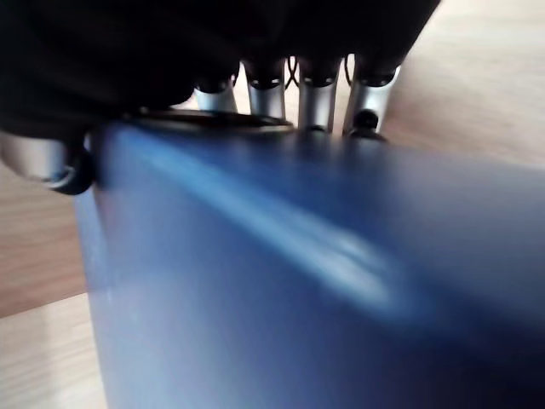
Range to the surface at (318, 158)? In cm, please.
6.5
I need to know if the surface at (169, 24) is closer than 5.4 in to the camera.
Yes.
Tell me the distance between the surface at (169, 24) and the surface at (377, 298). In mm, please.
65
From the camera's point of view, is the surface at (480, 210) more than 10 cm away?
No.
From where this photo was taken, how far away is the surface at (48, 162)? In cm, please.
7.6
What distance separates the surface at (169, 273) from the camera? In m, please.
0.061
